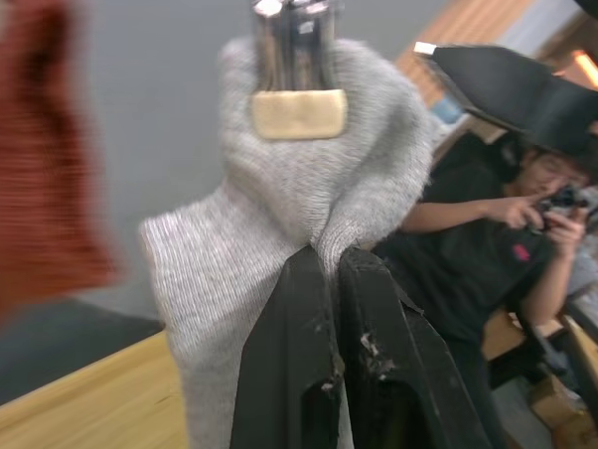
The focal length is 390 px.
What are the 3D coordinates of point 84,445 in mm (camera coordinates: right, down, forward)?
(-116, 120, 206)

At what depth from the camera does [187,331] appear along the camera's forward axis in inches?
3.87

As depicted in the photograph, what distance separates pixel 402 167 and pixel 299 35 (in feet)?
0.14

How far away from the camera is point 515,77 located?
5.57 inches

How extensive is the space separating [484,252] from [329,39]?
105.4 centimetres

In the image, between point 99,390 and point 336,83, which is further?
point 99,390

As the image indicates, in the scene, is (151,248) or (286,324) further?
(151,248)

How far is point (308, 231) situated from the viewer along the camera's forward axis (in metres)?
0.10

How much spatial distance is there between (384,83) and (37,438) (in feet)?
0.77

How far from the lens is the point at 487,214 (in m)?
0.95

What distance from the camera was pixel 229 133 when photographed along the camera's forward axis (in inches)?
4.09

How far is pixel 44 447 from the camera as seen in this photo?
19.4cm

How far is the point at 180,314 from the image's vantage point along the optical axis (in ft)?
0.32

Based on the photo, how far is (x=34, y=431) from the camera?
0.644ft

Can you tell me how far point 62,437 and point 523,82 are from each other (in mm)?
272

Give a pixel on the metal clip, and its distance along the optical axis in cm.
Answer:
(292, 56), 10.1 cm

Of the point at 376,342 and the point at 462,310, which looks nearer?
the point at 376,342

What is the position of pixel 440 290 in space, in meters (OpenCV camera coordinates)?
(0.384, 0.179, 1.057)

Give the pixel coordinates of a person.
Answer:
(496, 234)
